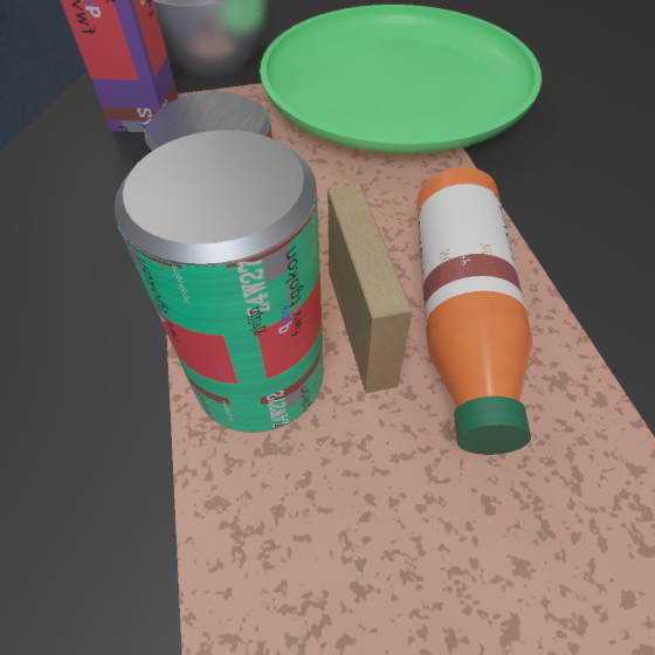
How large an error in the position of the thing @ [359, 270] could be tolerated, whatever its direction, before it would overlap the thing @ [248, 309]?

1.7 cm

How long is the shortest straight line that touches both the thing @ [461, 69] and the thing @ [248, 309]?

14.7 cm

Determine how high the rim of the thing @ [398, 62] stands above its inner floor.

1.9 cm

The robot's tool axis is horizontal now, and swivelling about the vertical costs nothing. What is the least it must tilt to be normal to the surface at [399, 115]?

90°

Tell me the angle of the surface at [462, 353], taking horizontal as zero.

44°

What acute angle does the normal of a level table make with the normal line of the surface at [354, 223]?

0°

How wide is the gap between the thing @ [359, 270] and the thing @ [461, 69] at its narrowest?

9.5 cm

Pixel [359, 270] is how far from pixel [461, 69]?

30.9 cm

